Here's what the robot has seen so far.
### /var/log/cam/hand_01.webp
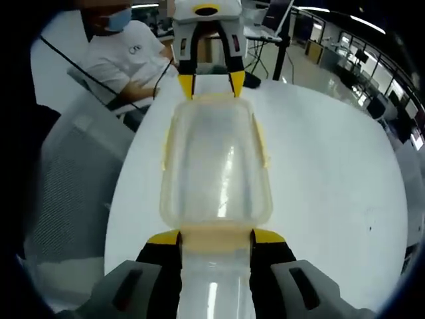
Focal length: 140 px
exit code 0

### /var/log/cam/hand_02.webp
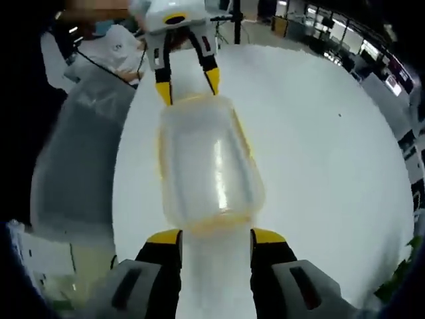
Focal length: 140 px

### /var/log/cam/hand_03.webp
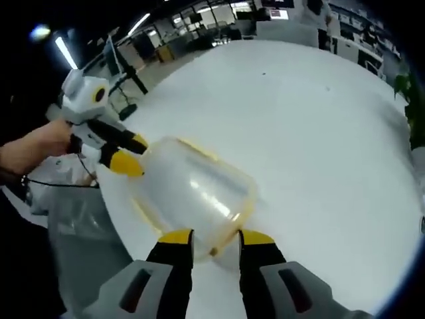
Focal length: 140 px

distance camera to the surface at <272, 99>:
292 millimetres.
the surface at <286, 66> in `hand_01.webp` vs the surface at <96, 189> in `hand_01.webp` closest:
The surface at <96, 189> in `hand_01.webp`.
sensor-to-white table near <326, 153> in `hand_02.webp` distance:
225 millimetres.
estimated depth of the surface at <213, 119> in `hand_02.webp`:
253 millimetres.
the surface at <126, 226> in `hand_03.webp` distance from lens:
236 millimetres.
